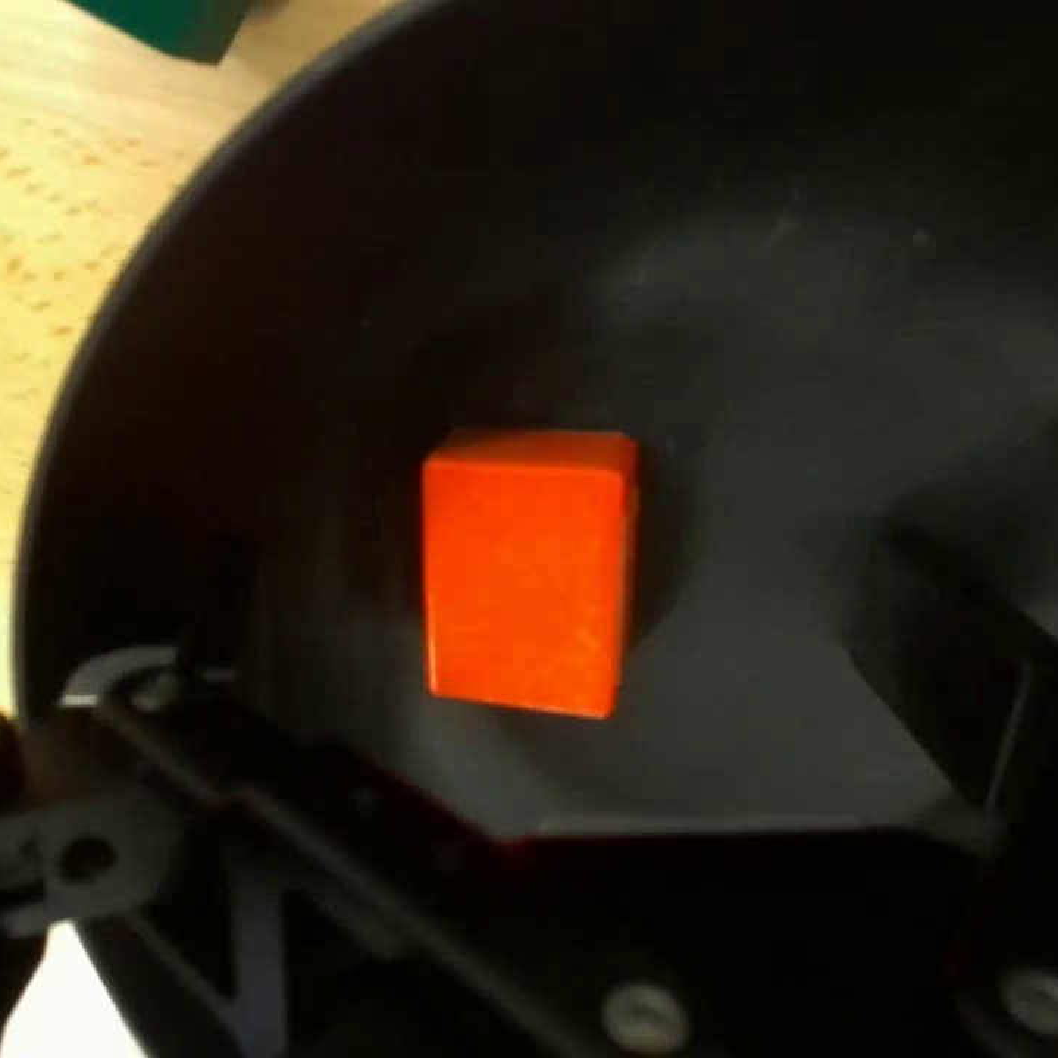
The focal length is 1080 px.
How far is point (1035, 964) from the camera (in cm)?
6.9
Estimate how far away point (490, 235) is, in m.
0.142
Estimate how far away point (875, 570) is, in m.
0.157
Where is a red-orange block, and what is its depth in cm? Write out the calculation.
Position in the image: (525, 573)
Edge pixels: (530, 429), (530, 710)
Apparent size = 710 - 429 = 281 px
True size ≈ 4.2 cm
Distance from the camera = focal length × true size / apparent size = 1080 × 4.2 / 281 = 16.1 cm
